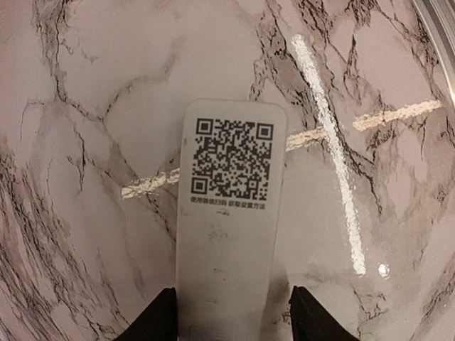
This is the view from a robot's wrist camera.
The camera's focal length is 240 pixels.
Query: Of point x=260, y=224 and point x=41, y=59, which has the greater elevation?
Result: Of point x=260, y=224 and point x=41, y=59, point x=260, y=224 is higher.
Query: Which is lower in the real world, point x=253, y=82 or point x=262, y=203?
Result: Of point x=253, y=82 and point x=262, y=203, point x=253, y=82 is lower.
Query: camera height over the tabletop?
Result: The lens's height over the tabletop is 0.099 m.
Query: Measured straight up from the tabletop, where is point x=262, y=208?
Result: Point x=262, y=208 is 0.021 m above the tabletop.
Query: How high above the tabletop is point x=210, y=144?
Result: Measured up from the tabletop, point x=210, y=144 is at 0.021 m.
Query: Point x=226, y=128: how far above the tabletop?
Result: Point x=226, y=128 is 0.021 m above the tabletop.
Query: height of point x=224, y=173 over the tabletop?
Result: Point x=224, y=173 is 0.021 m above the tabletop.
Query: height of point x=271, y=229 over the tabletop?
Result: Measured up from the tabletop, point x=271, y=229 is at 0.021 m.
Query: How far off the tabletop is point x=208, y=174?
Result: Relative to the tabletop, the height of point x=208, y=174 is 0.021 m.
